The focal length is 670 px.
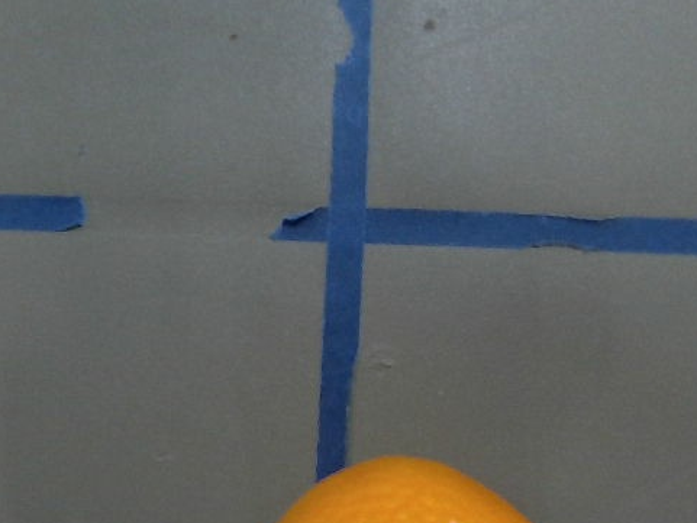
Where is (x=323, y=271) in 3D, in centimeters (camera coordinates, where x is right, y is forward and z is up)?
(-0.7, 18.2, -0.3)

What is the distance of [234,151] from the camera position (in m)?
0.185

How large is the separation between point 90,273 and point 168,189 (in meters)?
0.031

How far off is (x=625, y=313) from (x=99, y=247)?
0.471ft

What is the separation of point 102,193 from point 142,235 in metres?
0.016

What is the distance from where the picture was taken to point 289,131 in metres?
0.186

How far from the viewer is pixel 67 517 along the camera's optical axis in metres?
0.174

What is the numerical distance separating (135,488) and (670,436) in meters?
0.142

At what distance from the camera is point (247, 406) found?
7.01 inches

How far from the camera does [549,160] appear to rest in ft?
0.610

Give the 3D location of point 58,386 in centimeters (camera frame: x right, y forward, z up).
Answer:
(-7.8, 17.8, -3.4)

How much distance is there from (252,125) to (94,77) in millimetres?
47

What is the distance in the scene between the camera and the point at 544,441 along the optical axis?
0.179 metres

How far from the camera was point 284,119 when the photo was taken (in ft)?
0.611

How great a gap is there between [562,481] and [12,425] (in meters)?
0.147

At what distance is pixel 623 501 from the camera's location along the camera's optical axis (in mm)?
177

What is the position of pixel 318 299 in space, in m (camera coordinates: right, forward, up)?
(-0.008, 0.181, -0.010)

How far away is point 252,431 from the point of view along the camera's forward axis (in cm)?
17.8
